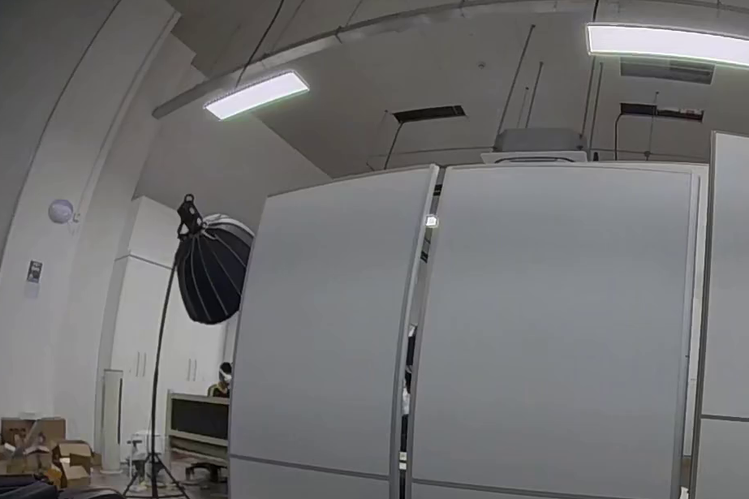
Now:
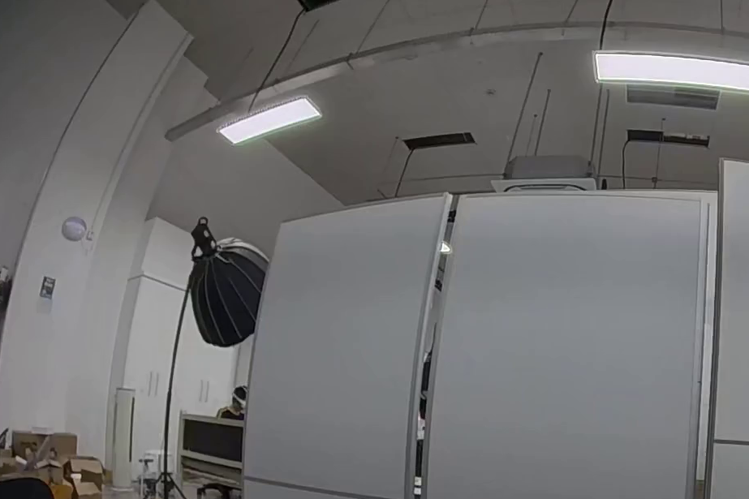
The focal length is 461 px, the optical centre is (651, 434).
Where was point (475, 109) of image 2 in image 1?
[465, 81]
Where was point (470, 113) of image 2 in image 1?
[460, 86]
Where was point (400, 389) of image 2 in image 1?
[385, 364]
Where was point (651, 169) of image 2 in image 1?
[643, 142]
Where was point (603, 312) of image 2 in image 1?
[590, 285]
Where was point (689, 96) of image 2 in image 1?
[683, 70]
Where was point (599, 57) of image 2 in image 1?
[592, 29]
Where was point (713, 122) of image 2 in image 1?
[707, 96]
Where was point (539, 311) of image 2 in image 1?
[525, 284]
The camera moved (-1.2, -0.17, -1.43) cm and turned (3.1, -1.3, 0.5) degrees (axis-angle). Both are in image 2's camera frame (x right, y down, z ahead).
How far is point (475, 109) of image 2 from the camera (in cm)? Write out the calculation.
Same point in image 1: (465, 81)
Lens distortion: too large to triangulate
Estimated depth ≈ 525.9 cm
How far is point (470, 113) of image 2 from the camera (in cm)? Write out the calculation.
Same point in image 1: (460, 86)
Lens distortion: too large to triangulate
Estimated depth ≈ 536.5 cm
